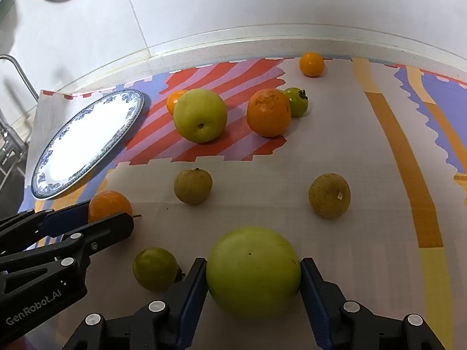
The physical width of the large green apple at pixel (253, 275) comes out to 43 mm.
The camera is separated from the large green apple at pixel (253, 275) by 91 mm.
